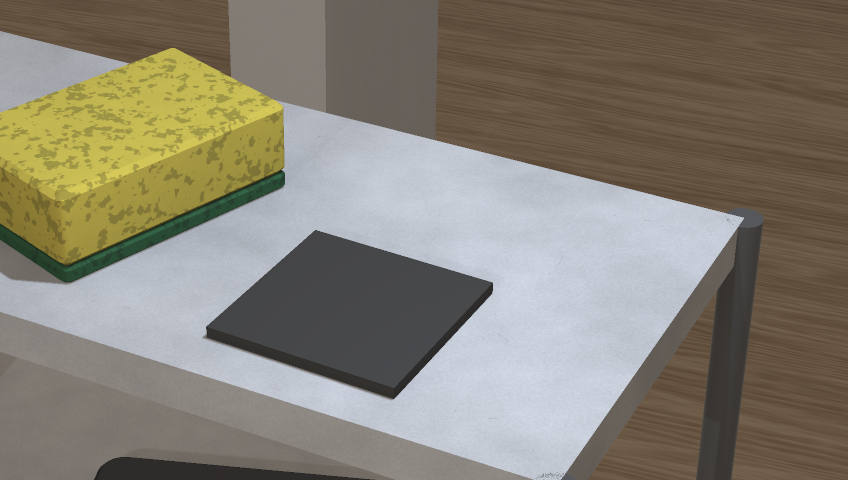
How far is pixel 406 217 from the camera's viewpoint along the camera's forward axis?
685 millimetres

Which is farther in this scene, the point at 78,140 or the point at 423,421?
the point at 78,140

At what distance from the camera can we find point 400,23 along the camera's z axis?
2332 millimetres

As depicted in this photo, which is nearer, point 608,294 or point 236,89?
point 608,294

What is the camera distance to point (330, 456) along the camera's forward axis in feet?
1.955

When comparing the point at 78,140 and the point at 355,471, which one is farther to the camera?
the point at 355,471

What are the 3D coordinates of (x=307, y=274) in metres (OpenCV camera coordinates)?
(-0.038, 0.011, 0.646)

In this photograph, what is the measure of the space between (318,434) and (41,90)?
23.3cm

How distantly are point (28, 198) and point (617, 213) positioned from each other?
0.200m

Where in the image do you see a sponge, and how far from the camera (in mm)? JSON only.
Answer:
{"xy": [132, 161], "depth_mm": 648}

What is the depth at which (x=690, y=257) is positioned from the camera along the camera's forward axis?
66.6 cm

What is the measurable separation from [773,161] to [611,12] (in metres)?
0.539

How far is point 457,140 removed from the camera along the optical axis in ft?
9.650

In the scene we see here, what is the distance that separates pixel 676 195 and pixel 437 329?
2.224 meters

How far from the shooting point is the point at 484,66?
10.335 feet

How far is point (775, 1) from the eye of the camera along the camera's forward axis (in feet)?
11.082

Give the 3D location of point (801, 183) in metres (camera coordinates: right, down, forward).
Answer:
(0.540, -0.081, 2.849)

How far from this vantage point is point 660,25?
10.792 feet
